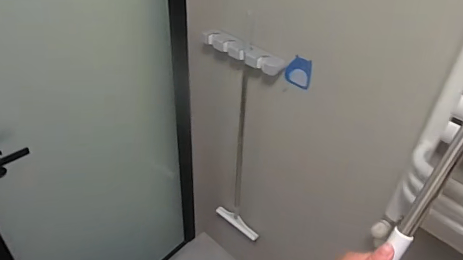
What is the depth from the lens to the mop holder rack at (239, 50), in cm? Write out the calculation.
Edges: (203, 33), (281, 70)
Actual size across the line of sight: about 26.6 cm
Size in the image = sqrt((281 - 203)^2 + (70 - 33)^2) = 86 px
Focal length: about 380 px
Depth = focal length * actual size / size in the image = 380 * 26.6 / 86 = 117.5 cm
